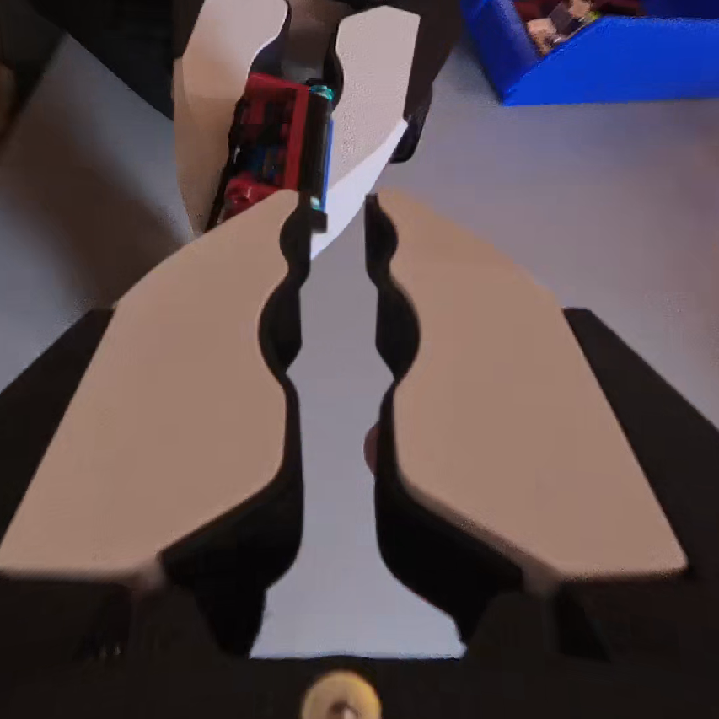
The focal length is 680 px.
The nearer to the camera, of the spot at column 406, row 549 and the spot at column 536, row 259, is the spot at column 406, row 549.
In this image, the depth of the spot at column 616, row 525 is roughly 72 millimetres.
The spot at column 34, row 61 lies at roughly 413 millimetres from the camera.
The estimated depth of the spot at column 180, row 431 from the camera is 79 millimetres.
